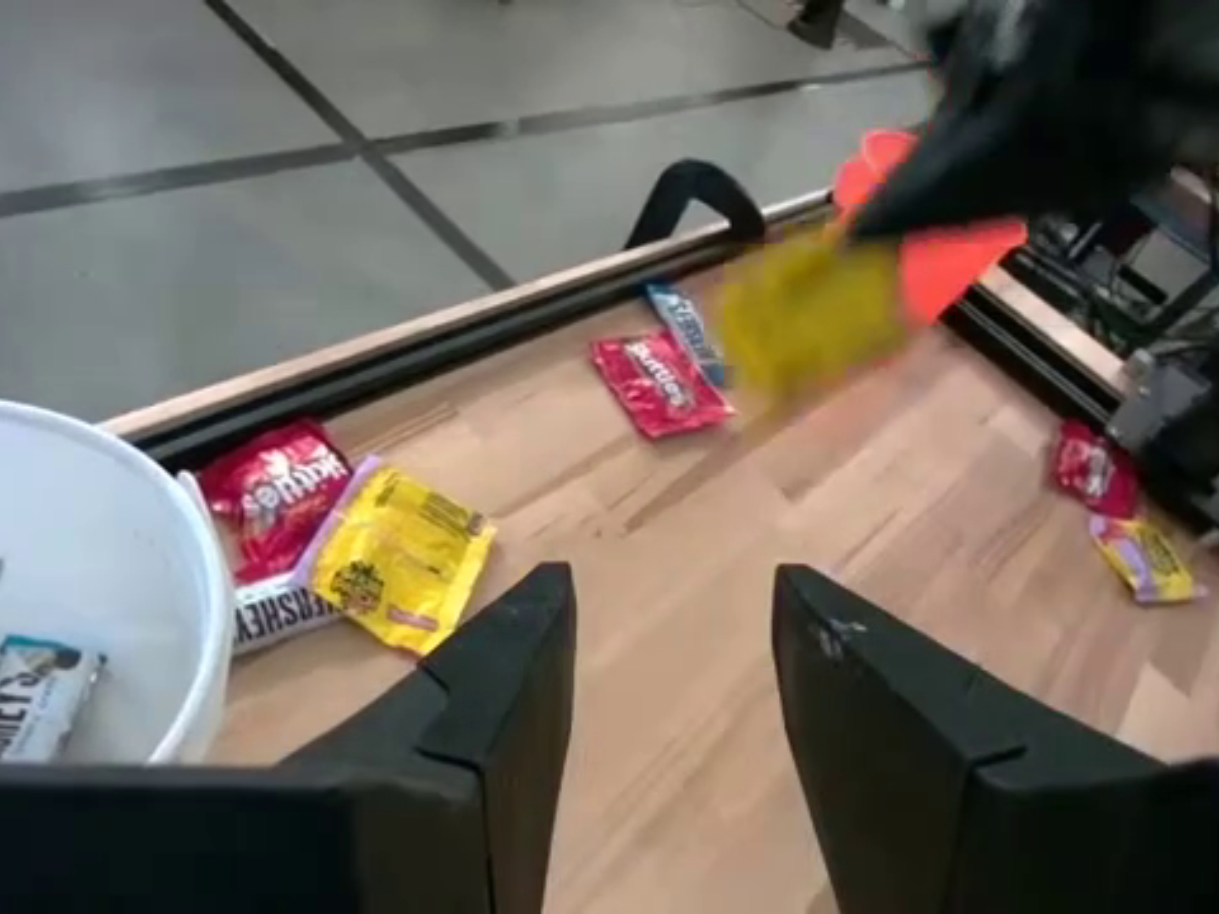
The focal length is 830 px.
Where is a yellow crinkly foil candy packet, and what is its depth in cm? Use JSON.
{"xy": [808, 316], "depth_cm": 29.9}
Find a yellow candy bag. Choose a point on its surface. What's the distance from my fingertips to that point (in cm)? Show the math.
Where the fingertips would meet: at (683, 607), depth ≈ 11.0 cm
Yellow candy bag: at (394, 557), depth ≈ 37.0 cm
Forward = object depth - fingertip depth = 37.0 - 11.0 = 26.0 cm
Right of the fingertips ≈ -10.6 cm
Down from the fingertips ≈ 2.3 cm
Straight-line distance = √(forward² + right² + down²) = √(26.0² + (-10.6)² + 2.3²) = 28.2 cm
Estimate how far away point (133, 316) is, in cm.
151.9
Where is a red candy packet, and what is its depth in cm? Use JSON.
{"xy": [661, 389], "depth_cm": 52.1}
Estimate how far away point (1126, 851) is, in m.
0.045
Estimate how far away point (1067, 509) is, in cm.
61.3
